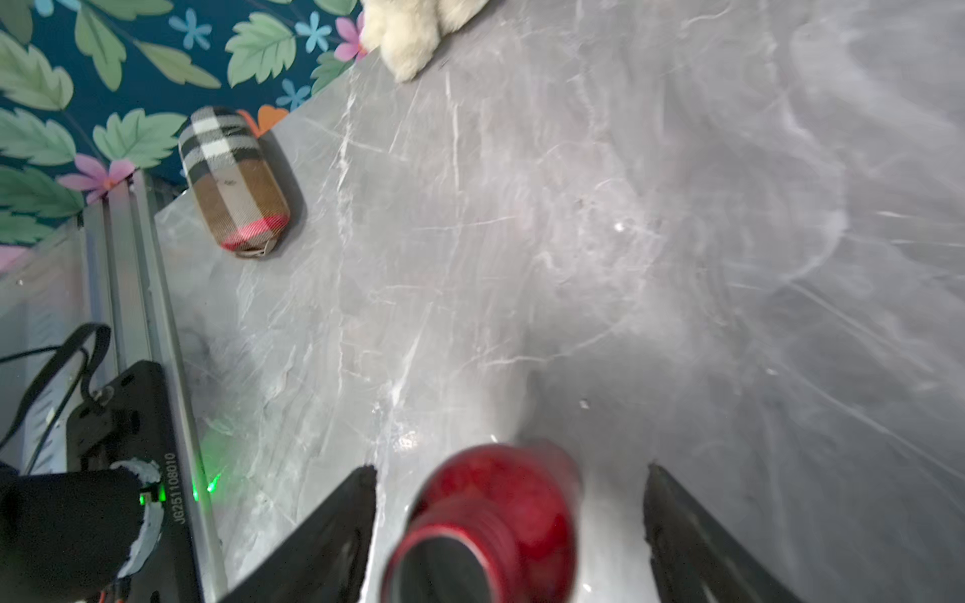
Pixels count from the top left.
Ignoring left-right and up-down, how far ahead of the fingers along the gripper's axis is the cream plush dog located at (407, 26)? No need to be exact.
280 millimeters
Ignoring left-right and up-down, how far ahead of the fingers along the gripper's axis is the plaid roll located at (243, 204)? No need to be exact.
186 millimeters
Which way, up or down in its own camera frame, should the end effector shift to point directly at the cream plush dog located at (407, 26)?
up
For alignment with the cream plush dog located at (407, 26), is a left correction of the hand required?
yes
On which side, left or right, of the fingers is the plaid roll located at (243, 204)?
left
Measure how far the plaid roll located at (243, 204) sits above or below the gripper's centerline in the wrist view. No need to be exact.
up 32 millimeters
